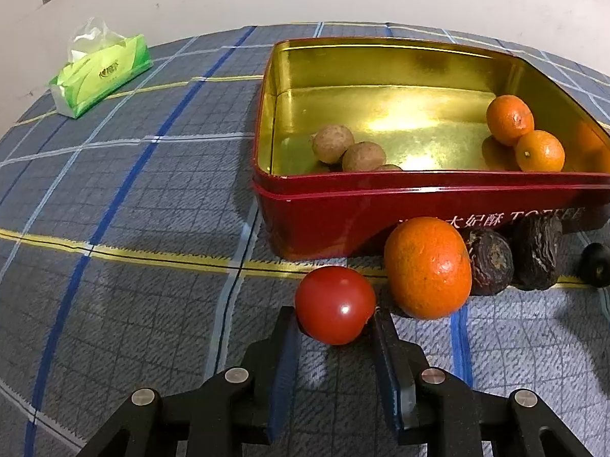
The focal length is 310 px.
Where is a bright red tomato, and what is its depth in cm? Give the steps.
Pixel: (336, 305)
Opposite edges: (315, 340), (351, 269)
Apparent size = √((351 - 315)² + (340 - 269)²) = 80 px
True size ≈ 3.0 cm
Depth = focal length × true size / apparent size = 310 × 3.0 / 80 = 11.6 cm
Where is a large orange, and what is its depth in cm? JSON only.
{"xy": [427, 266], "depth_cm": 10.7}
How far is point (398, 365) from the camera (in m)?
0.083
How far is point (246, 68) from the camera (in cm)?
30.0
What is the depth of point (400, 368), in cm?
8.1
